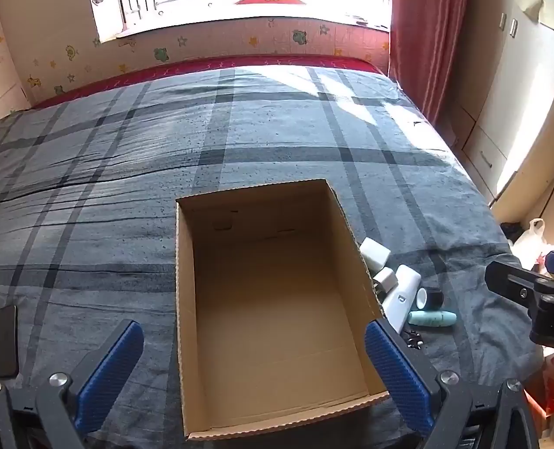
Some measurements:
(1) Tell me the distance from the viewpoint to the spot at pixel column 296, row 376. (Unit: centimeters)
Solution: About 31.1 centimeters
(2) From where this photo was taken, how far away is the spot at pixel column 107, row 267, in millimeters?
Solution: About 400 millimeters
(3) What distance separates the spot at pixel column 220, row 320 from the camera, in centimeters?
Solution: About 35.6 centimeters
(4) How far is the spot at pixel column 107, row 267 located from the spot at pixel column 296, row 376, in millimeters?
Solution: About 360 millimeters
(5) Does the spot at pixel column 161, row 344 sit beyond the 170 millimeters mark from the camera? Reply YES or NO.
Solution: YES
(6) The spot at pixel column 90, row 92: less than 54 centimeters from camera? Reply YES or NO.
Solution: NO
